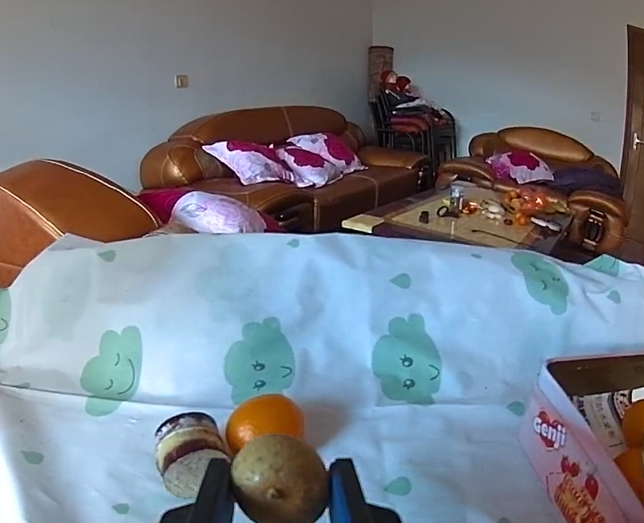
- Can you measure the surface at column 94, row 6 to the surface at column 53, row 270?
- A straight line from the surface at column 94, row 6 to the surface at column 53, row 270 would be 97.7 in long.
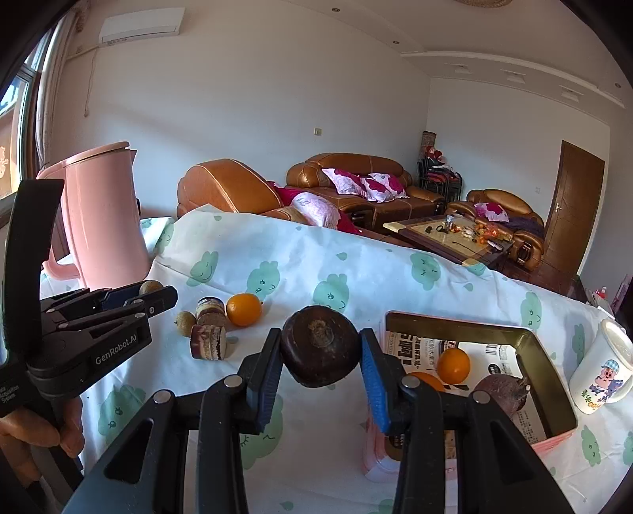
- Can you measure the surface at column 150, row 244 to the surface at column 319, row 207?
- A straight line from the surface at column 150, row 244 to the surface at column 319, row 207 would be 42.1 in long.
